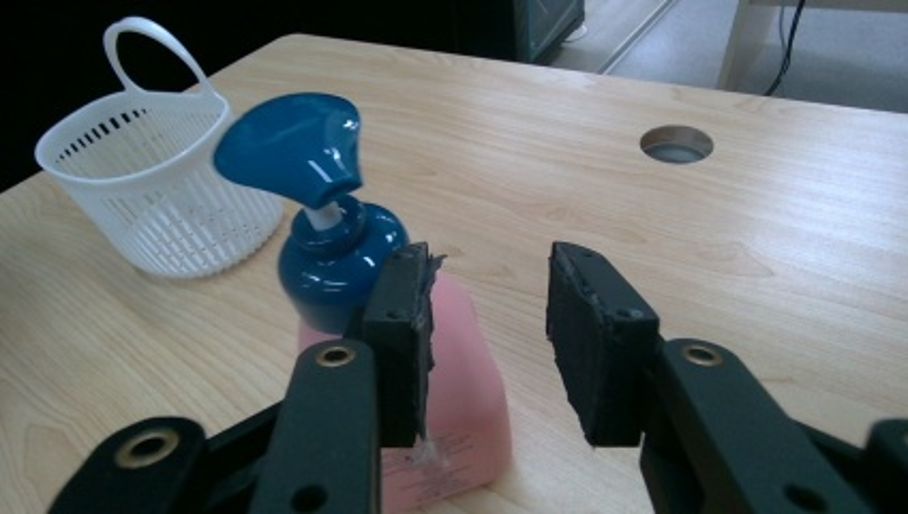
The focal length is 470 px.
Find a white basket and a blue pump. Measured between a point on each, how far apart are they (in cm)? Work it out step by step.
White basket: at (125, 153), depth: about 34.6 cm
Blue pump: at (288, 148), depth: about 9.9 cm
Difference across the image: about 21.8 cm
Depth difference = 34.6 - 9.9 = 24.7 cm
Straight-line distance = sqrt(difference across the image^2 + depth difference^2) = sqrt(21.8^2 + 24.7^2) = 32.9 cm
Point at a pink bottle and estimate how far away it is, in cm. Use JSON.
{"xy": [455, 461], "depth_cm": 17.1}
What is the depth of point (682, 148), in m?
0.34
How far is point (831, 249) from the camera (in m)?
0.25
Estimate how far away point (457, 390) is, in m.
0.15
